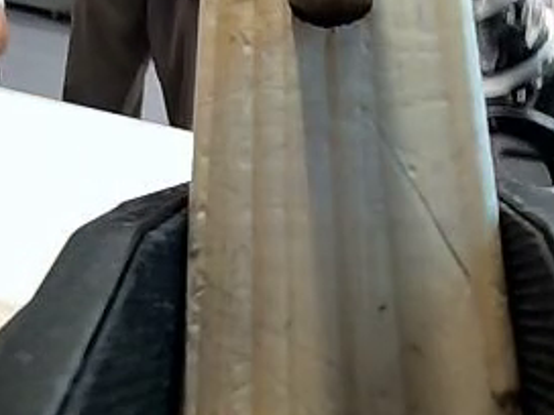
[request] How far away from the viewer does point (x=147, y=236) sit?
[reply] 3.0 inches
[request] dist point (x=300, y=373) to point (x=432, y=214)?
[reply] 1.0 inches
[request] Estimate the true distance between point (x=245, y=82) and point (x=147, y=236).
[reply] 1.0 inches
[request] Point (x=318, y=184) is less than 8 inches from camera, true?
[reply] yes
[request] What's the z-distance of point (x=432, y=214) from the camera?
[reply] 3.1 inches
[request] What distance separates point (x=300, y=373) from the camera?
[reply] 3.1 inches
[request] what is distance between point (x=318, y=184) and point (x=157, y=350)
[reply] 1.1 inches
